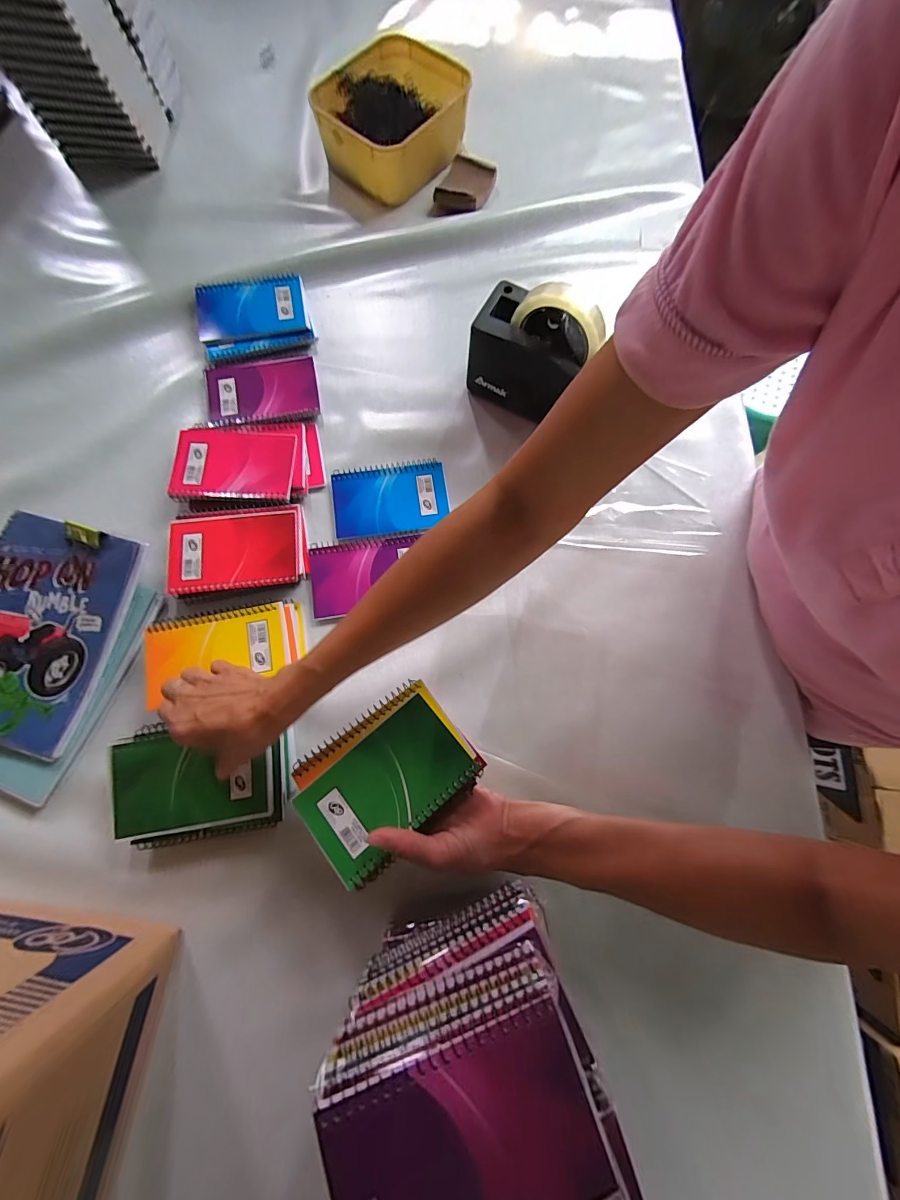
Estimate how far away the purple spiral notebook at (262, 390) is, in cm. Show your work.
Endpoints: (207, 395), (318, 388)
True size ≈ 13.4 cm
Size in pixels = √((318 - 207)² + (395 - 388)²) = 111 px
Focal length ≈ 400 px
Depth = focal length × true size / size in pixels = 400 × 13.4 / 111 = 48.3 cm
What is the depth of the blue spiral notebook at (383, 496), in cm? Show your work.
Endpoints: (332, 509), (447, 494)
True size ≈ 13.2 cm
Size in pixels = √((447 - 332)² + (509 - 494)²) = 116 px
Depth = focal length × true size / size in pixels = 400 × 13.2 / 116 = 45.5 cm
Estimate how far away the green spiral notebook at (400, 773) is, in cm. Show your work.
Endpoints: (314, 841), (456, 728)
True size ≈ 14.6 cm
Size in pixels = √((456 - 314)² + (841 - 728)²) = 181 px
Depth = focal length × true size / size in pixels = 400 × 14.6 / 181 = 32.3 cm
